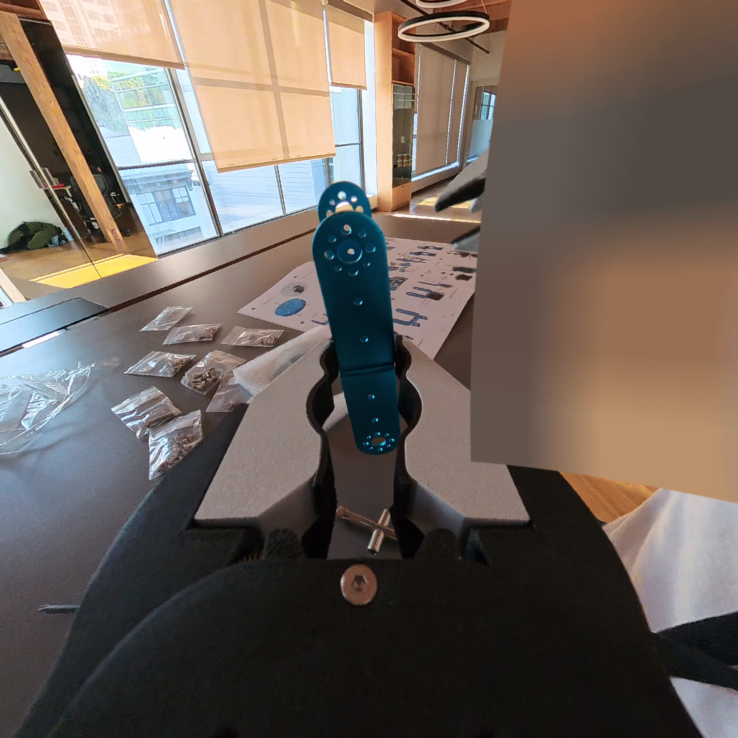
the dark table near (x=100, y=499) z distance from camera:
21.5 cm.
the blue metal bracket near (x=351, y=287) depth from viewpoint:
11.4 cm.
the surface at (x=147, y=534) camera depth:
6.1 cm.
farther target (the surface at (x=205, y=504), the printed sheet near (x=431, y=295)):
The printed sheet near (x=431, y=295).
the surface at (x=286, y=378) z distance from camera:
10.6 cm.
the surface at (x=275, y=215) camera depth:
459.7 cm.
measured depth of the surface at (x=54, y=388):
31.0 cm.
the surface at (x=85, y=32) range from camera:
232.4 cm.
